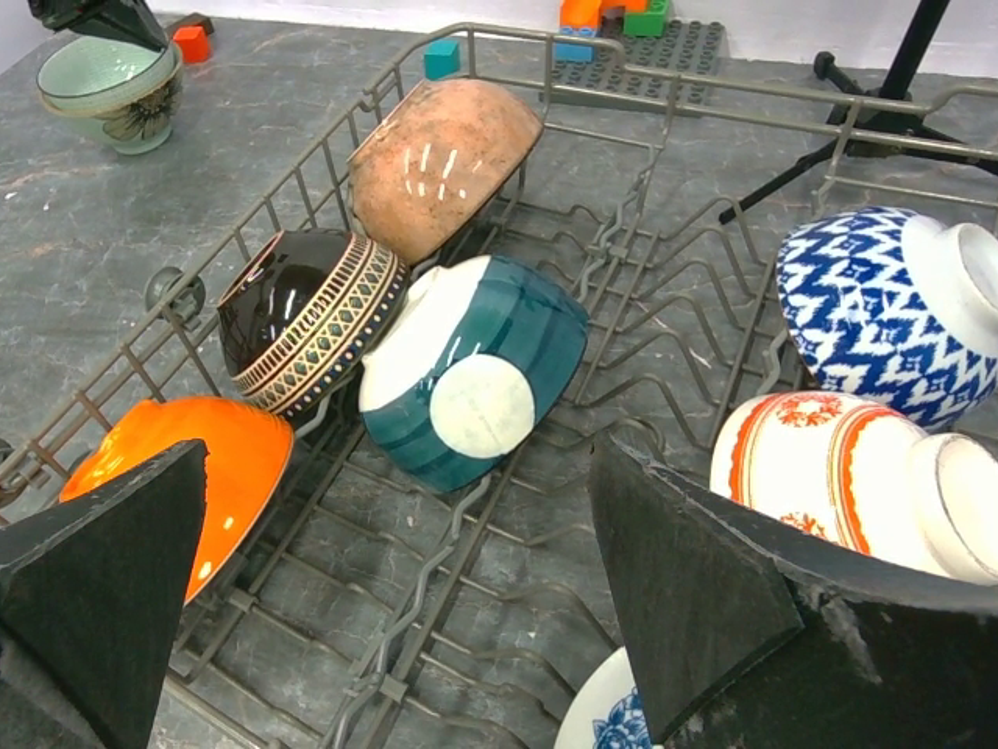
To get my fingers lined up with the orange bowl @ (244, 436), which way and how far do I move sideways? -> Left 6.5 cm
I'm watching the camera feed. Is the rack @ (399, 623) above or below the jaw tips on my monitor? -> Below
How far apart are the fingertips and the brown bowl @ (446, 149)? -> About 23.8 cm
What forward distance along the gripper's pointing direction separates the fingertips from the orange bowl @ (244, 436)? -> About 7.8 cm
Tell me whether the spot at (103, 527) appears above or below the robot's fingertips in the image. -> Below
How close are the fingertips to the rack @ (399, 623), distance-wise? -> About 18.0 cm
